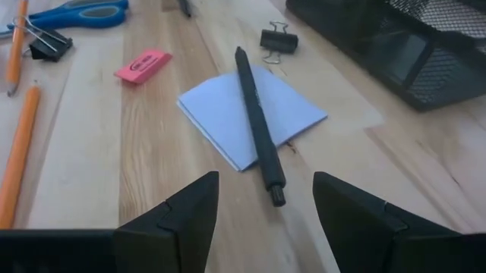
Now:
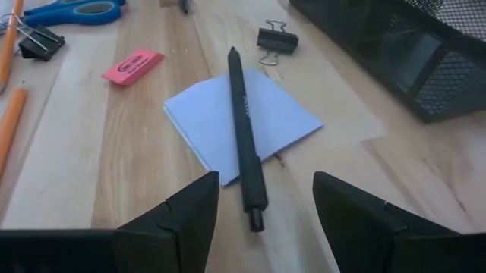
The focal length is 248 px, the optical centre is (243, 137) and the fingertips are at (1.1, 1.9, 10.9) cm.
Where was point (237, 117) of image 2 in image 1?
[249, 110]
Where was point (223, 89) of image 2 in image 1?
[233, 85]
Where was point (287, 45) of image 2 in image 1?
[288, 45]
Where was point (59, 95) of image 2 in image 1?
[73, 92]
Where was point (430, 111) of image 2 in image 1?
[423, 100]
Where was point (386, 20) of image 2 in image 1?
[377, 23]
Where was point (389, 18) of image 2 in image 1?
[380, 21]
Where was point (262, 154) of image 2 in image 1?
[275, 141]
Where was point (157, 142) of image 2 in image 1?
[174, 133]
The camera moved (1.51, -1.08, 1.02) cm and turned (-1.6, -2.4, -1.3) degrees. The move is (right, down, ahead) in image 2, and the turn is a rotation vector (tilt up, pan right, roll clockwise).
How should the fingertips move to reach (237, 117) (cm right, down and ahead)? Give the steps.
In image 1: (249, 110)
Lens distortion: small
With the camera's turn undone = (249, 110) rotated by (1.6, 2.4, 1.3) degrees = (260, 103)
Parallax in x = 260 − 237 = 23 px
Pixels from centre = 260 − 243 = 17 px
Depth = (focal length × move right − pixels from centre × move ahead) / parallax = (248 × 1.51 − 17 × 1.02) / 23 = (374.48 − 17.34) / 23 = 357.14 / 23 = 15.5 cm
Right of the camera = (x − centre x) × depth / focal length = (237 − 243) × 15.5 / 248 = -0.4 cm
Down from the camera = (y − centre y) × depth / focal length = (117 − 137) × 15.5 / 248 = -1.2 cm
From the fingertips = (right, down, depth) − fingertips = (-0.4, -1.2, 15.5) − (1.1, 1.9, 10.9) = (-1.5, -3.1, 4.6) cm
Between the fingers? no
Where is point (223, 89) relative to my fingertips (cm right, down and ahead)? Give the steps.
In image 1: (233, 85)
Lens distortion: small
With the camera's turn undone = (233, 85) rotated by (1.6, 2.4, 1.3) degrees = (245, 78)
Parallax in x = 245 − 223 = 22 px
Pixels from centre = 245 − 243 = 2 px
Depth = (focal length × move right − pixels from centre × move ahead) / parallax = (248 × 1.51 − 2 × 1.02) / 22 = (374.48 − 2.04) / 22 = 372.44 / 22 = 16.9 cm
Right of the camera = (x − centre x) × depth / focal length = (223 − 243) × 16.9 / 248 = -1.4 cm
Down from the camera = (y − centre y) × depth / focal length = (89 − 137) × 16.9 / 248 = -3.3 cm
From the fingertips = (right, down, depth) − fingertips = (-1.4, -3.3, 16.9) − (1.1, 1.9, 10.9) = (-2.5, -5.2, 6.0) cm
Between the fingers? no
